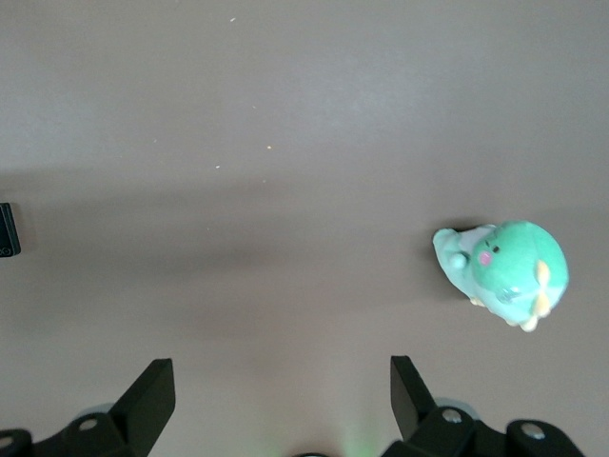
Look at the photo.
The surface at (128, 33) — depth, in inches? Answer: 19.9 in
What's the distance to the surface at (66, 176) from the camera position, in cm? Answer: 55.3 cm
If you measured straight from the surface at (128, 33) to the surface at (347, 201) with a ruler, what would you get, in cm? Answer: 38.9 cm
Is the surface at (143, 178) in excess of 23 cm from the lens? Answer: yes
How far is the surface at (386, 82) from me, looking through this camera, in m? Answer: 0.525 m
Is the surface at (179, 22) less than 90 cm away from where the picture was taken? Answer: yes
